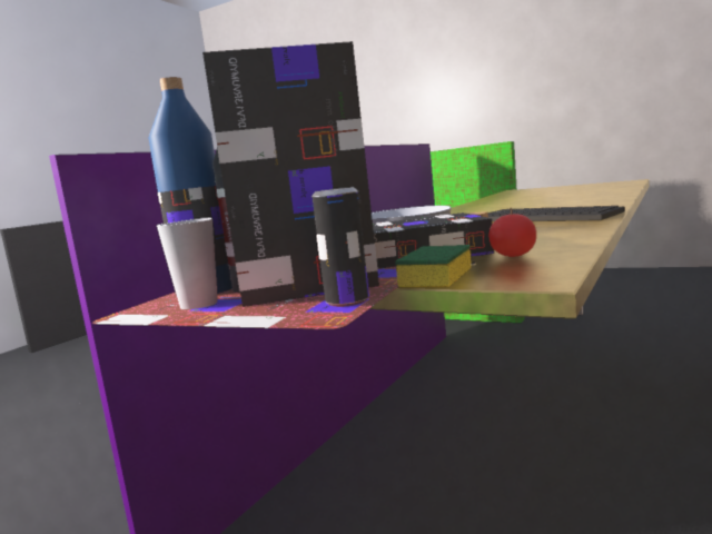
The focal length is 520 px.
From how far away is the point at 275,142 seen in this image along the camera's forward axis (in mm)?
633

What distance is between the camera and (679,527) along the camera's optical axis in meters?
1.164

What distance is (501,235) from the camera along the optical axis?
0.756 m

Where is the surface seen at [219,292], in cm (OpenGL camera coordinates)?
(-20.0, -3.7, -76.1)

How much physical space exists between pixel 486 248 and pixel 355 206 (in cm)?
31.5

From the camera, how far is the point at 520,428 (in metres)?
1.662

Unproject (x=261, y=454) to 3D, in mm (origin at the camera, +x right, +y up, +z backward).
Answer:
(-265, -528, -1457)

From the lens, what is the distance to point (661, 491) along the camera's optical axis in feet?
4.240

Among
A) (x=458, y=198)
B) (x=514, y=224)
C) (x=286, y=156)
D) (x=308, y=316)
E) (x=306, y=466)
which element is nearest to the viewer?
(x=308, y=316)

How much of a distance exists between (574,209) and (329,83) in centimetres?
73.2

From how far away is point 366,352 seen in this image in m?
1.948

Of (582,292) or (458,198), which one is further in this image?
(458,198)

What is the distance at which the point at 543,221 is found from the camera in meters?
1.131

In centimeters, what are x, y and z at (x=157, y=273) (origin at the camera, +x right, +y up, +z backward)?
(-44.7, -1.4, -116.5)

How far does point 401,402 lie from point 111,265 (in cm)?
122.0

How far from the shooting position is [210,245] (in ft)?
2.229

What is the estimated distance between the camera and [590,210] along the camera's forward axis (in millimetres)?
1093

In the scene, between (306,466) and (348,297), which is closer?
(348,297)

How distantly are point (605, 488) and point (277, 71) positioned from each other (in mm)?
1295

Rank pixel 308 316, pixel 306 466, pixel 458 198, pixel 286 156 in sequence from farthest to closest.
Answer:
pixel 458 198
pixel 306 466
pixel 286 156
pixel 308 316

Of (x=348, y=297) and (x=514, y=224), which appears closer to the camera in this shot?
(x=348, y=297)

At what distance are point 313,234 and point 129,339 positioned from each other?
650 mm

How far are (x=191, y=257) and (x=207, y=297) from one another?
5.8cm
